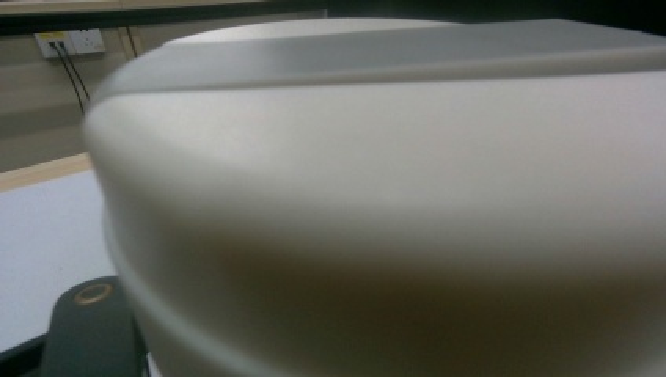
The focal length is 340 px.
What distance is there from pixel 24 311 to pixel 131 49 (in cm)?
129.5

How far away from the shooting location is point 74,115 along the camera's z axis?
3.883 feet

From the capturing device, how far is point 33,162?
116.4 cm

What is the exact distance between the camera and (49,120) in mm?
1142

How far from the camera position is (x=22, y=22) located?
29.73 inches

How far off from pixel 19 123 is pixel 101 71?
0.297 metres

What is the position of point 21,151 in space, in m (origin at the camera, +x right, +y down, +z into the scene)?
(-1.039, -0.124, 1.127)

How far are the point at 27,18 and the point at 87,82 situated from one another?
44.6cm

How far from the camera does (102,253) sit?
0.783ft

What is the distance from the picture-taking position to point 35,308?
0.654 ft

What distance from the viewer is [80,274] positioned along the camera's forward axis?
0.727 ft

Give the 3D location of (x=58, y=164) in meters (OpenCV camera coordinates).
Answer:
(-0.312, -0.028, 0.384)

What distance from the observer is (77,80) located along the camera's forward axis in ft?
3.763

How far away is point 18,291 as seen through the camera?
21.0 cm

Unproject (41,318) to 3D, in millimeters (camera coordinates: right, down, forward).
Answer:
(-167, 74, 194)
